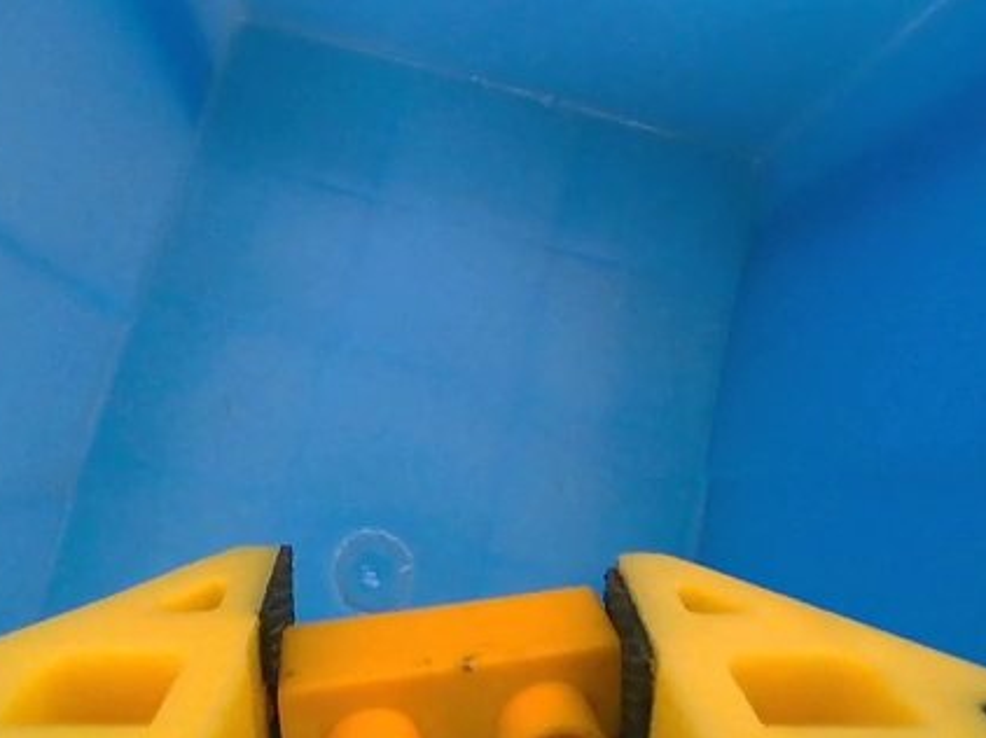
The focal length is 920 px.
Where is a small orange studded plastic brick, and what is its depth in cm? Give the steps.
Position in the image: (468, 711)
Endpoints: (281, 702), (618, 702)
Size in pixels = 618 - 281 = 337 px
Real size ~ 2.9 cm
Distance from the camera = focal length * real size / size in pixels = 920 * 2.9 / 337 = 7.9 cm
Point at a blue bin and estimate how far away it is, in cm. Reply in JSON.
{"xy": [480, 145], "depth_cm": 20.3}
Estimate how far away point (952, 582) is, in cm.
11.8
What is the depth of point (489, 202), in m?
0.201
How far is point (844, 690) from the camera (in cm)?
7.0
